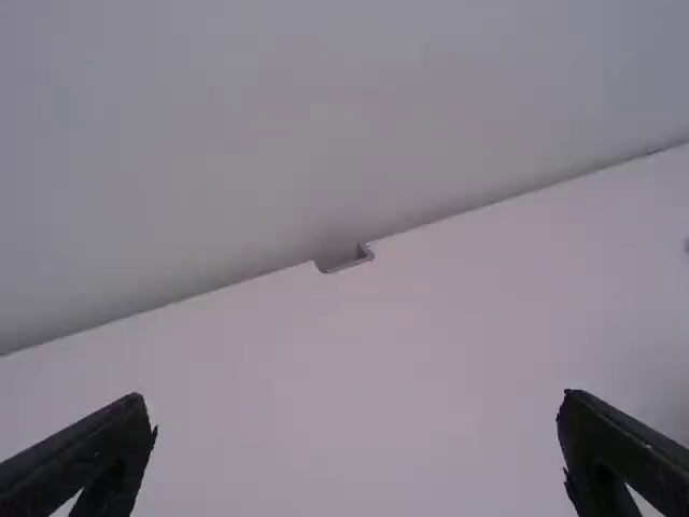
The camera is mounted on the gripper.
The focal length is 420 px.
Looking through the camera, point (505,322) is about 0.402m away.
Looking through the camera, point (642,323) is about 0.395m away.
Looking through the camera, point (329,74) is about 0.402m away.
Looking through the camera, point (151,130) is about 0.362m away.
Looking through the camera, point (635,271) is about 0.452m away.
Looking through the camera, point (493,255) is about 0.483m away.
